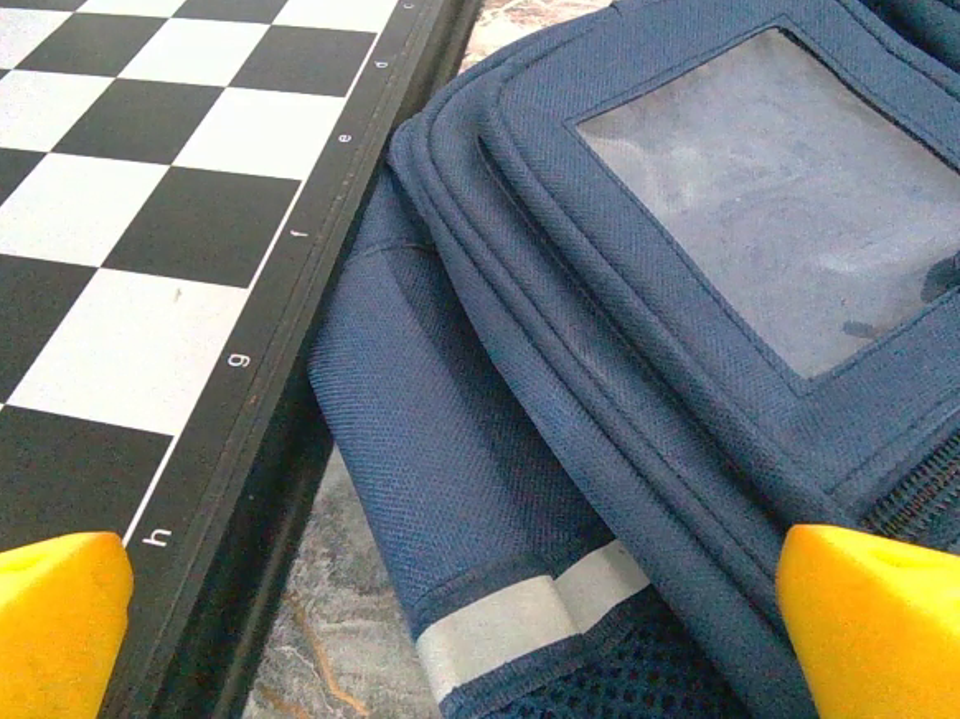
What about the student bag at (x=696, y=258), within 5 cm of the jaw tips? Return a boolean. False
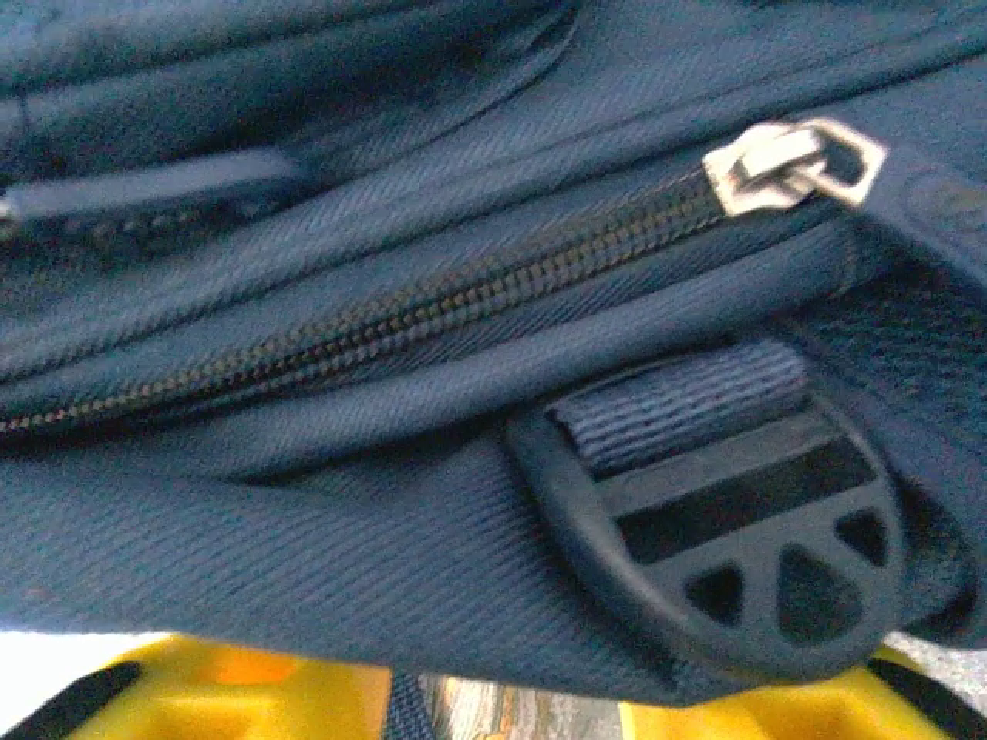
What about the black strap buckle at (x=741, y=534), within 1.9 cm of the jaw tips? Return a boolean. False
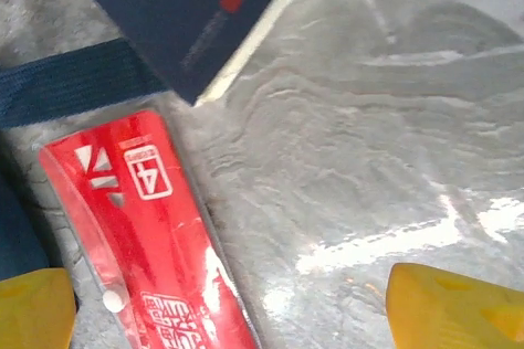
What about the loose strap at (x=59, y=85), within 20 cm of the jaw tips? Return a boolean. True
